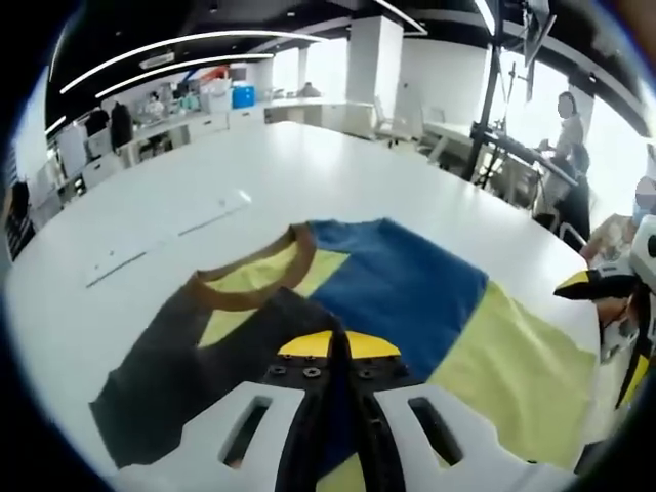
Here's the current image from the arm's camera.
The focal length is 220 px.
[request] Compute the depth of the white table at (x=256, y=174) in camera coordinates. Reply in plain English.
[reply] The white table at (x=256, y=174) appears at a camera distance of 14.8 in.
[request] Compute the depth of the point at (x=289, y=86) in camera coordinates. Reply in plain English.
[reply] The point at (x=289, y=86) appears at a camera distance of 175.0 in.
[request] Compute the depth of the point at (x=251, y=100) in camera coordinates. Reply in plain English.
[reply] The point at (x=251, y=100) appears at a camera distance of 71.9 in.
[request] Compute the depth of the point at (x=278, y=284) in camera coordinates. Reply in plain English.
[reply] The point at (x=278, y=284) appears at a camera distance of 7.2 in.
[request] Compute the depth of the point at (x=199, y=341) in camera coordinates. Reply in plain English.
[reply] The point at (x=199, y=341) appears at a camera distance of 5.2 in.
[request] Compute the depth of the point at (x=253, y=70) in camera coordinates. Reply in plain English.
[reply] The point at (x=253, y=70) appears at a camera distance of 156.2 in.
